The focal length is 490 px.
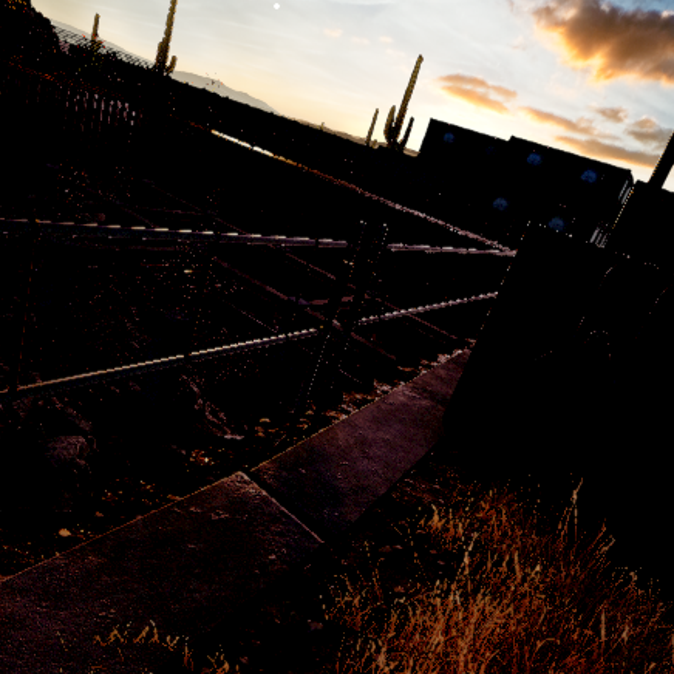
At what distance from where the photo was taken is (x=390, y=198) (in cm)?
2693

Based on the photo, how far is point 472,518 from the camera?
2.99 m

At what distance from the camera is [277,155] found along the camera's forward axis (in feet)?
101

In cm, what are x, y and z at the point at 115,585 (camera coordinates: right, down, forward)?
(-81, 91, 188)

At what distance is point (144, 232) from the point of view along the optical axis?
1546 mm

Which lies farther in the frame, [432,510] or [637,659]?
[432,510]

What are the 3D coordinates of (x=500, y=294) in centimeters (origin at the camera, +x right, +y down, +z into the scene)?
(118, -32, 348)

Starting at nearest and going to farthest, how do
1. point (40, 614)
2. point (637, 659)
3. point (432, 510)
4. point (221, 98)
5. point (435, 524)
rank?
1. point (40, 614)
2. point (637, 659)
3. point (435, 524)
4. point (432, 510)
5. point (221, 98)

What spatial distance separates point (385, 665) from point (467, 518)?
1.11m

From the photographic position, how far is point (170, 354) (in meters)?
12.4

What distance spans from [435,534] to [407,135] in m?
36.9

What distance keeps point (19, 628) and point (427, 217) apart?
83.4 ft

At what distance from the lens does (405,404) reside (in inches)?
160

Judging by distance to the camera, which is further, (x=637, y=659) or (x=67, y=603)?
(x=637, y=659)

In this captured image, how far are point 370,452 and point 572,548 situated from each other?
4.24ft

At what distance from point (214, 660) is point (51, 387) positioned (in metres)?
1.04

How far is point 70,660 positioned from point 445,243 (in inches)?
902

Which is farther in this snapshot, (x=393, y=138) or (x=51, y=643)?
(x=393, y=138)

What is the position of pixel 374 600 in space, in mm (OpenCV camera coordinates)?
(178, 1177, 2239)

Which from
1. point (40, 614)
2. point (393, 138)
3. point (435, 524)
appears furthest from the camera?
point (393, 138)

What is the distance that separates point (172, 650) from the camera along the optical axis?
5.64 ft

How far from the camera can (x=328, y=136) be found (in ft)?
93.5

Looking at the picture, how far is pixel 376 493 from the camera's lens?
2847 mm
